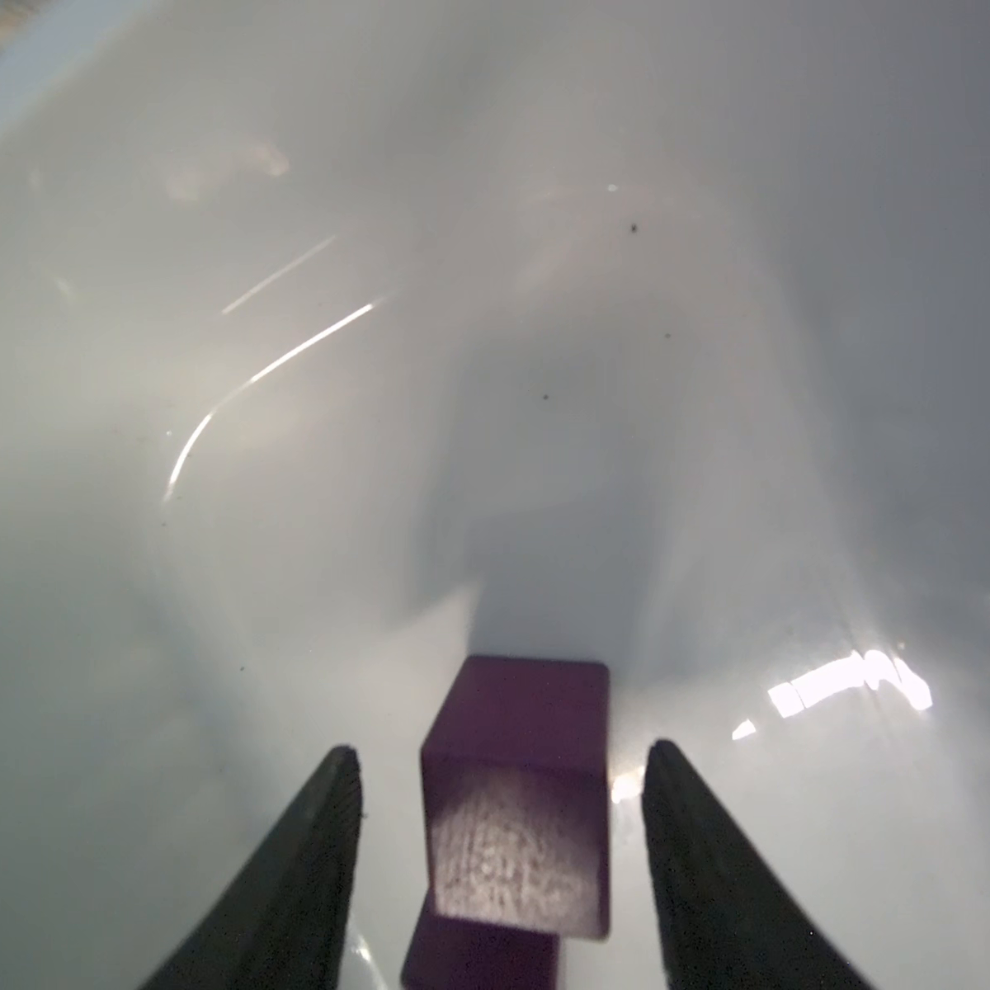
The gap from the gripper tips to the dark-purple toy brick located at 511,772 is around 0.8 in.
